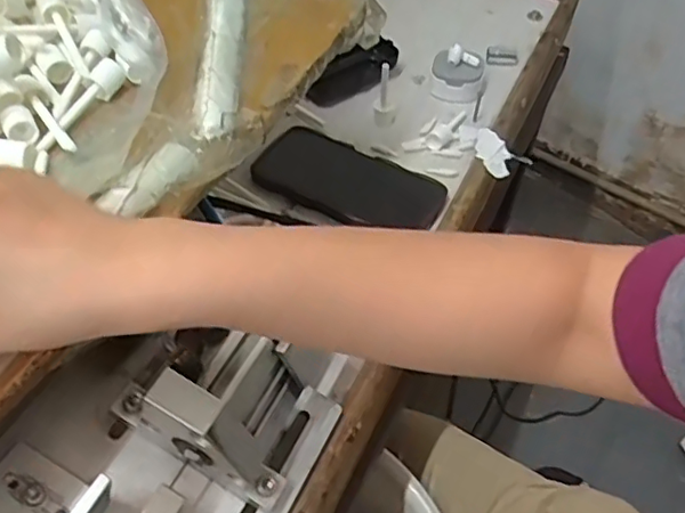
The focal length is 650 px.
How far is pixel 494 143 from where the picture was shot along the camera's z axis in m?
0.615

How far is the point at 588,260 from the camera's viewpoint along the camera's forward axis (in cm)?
30.0

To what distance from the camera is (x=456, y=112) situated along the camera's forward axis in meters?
0.650

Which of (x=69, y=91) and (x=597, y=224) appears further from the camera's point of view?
(x=597, y=224)

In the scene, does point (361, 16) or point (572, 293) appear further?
point (361, 16)

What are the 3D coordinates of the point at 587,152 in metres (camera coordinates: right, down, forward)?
(0.601, -0.256, 1.588)

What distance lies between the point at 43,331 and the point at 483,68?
565mm

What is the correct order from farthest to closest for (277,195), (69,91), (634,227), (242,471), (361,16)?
(634,227)
(277,195)
(361,16)
(69,91)
(242,471)

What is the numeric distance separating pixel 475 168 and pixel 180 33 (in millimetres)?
286

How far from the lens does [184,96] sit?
417 millimetres

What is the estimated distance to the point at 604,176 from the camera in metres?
1.597

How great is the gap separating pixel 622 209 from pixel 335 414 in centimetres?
137.1

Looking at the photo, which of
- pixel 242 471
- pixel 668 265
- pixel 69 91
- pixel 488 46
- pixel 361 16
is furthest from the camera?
pixel 488 46

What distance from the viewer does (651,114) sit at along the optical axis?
141.4 centimetres

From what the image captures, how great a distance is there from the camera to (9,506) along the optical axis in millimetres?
339

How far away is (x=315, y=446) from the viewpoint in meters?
0.414

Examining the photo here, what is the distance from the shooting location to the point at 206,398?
333 millimetres

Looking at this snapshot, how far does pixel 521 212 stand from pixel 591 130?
0.299 metres

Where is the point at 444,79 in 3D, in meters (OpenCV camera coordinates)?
(0.106, -0.184, 0.670)

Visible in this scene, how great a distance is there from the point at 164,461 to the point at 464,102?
46.7cm

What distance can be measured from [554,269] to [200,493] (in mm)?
238

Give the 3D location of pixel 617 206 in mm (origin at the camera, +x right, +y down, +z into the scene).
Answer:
(679, -123, 1601)

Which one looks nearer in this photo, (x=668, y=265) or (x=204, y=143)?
(x=668, y=265)
